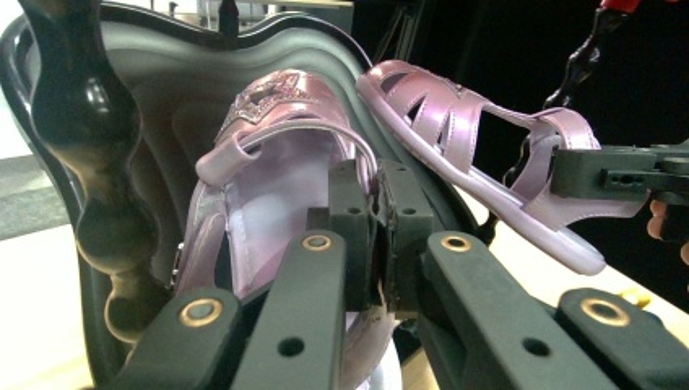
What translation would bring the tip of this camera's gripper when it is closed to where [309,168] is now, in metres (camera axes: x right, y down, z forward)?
(-0.025, -0.013, 0.038)

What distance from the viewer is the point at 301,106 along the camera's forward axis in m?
0.14

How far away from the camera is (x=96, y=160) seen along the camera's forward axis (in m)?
0.06

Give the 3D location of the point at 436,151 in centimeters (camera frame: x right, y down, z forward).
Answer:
(4.9, -2.3, 18.8)

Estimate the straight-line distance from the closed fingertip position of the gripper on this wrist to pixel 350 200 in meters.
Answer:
0.02

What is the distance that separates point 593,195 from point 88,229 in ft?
0.66

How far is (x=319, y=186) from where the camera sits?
0.15 m

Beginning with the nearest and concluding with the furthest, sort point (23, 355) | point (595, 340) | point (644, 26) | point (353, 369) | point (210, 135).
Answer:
point (595, 340)
point (353, 369)
point (210, 135)
point (23, 355)
point (644, 26)

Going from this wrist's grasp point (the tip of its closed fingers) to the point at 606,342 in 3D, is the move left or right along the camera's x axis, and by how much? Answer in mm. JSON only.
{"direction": "right", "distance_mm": 29}

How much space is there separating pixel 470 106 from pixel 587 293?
0.463ft

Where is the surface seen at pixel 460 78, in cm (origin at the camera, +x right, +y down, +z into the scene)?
(48.9, -48.9, 147.8)

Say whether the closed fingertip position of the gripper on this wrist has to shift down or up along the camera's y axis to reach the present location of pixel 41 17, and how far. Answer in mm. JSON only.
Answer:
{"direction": "up", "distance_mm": 29}

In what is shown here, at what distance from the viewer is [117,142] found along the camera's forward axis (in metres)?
0.07

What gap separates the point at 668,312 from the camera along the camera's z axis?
43.0cm

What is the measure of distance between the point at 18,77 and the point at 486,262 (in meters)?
0.26

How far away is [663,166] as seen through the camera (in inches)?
6.49

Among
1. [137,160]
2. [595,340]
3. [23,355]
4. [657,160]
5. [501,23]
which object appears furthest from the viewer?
[501,23]

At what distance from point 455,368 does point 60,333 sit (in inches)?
13.34

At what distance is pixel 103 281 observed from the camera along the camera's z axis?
0.17 m

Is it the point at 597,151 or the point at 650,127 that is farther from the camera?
the point at 650,127

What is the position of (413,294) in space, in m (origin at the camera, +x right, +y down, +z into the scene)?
(0.017, 0.025, 0.087)

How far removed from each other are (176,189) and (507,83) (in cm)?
140.3

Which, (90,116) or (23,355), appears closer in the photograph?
(90,116)

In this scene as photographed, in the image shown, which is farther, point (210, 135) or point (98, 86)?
point (210, 135)

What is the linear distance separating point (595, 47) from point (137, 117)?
0.775 ft

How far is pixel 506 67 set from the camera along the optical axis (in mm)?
1326

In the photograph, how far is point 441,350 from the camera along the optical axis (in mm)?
72
